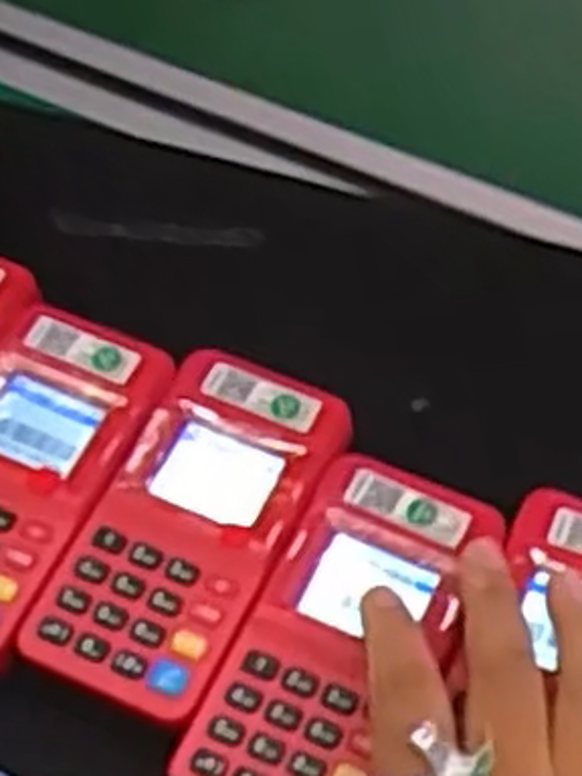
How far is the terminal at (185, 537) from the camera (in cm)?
43.4
